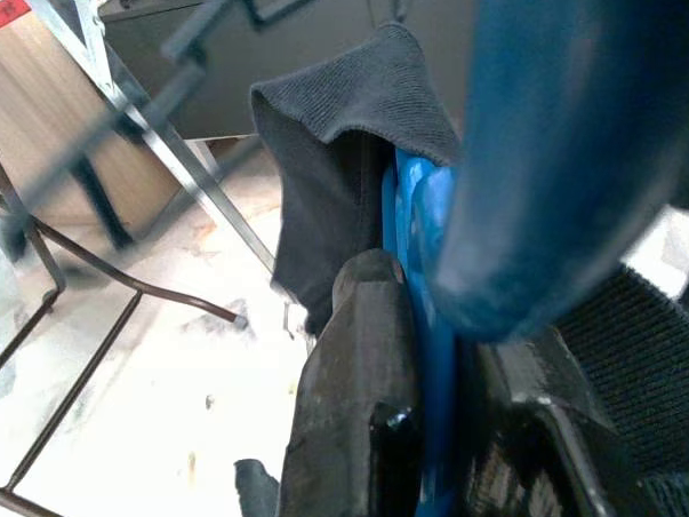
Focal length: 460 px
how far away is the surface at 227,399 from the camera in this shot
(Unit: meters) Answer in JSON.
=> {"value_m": 0.959}
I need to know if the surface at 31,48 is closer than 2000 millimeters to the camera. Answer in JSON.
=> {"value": true}
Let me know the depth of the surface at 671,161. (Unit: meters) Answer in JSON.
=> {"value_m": 0.049}
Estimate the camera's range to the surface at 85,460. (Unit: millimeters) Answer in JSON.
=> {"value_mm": 942}
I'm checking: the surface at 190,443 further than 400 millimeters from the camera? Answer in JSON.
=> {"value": true}
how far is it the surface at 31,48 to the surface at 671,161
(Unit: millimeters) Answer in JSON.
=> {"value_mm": 1345}
